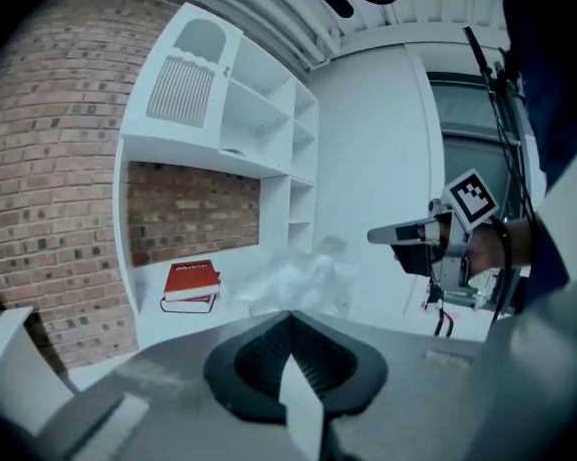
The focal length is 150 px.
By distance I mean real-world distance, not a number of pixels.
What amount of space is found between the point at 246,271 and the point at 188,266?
0.930ft

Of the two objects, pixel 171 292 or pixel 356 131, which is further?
pixel 356 131

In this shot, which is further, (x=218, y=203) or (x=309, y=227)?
(x=309, y=227)

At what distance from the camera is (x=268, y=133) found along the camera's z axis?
0.81 m

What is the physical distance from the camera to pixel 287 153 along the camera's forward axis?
2.489ft

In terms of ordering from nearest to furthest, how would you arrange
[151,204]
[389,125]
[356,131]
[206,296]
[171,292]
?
[171,292] < [206,296] < [151,204] < [389,125] < [356,131]

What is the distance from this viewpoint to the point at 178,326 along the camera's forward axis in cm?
31.0

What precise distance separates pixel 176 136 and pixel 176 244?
1.671 ft

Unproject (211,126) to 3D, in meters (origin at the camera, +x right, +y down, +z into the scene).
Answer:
(-0.250, -0.342, 0.404)

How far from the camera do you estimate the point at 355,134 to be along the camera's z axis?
1075mm

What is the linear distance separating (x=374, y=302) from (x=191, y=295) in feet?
4.25

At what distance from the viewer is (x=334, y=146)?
1196 millimetres

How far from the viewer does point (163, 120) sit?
0.29 metres

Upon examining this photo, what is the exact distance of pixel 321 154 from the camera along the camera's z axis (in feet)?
4.18

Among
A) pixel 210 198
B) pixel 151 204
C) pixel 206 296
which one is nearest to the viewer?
pixel 206 296

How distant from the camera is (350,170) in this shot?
114.0cm

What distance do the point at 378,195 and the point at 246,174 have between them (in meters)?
0.95

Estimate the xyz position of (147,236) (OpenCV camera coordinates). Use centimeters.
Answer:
(-62.6, 2.6, 52.2)

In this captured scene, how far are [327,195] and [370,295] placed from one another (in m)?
0.94

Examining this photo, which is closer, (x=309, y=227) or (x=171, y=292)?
(x=171, y=292)

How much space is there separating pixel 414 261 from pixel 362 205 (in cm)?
101.1

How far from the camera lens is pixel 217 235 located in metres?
0.81

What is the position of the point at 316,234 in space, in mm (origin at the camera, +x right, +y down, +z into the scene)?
(263, 41, 1376)
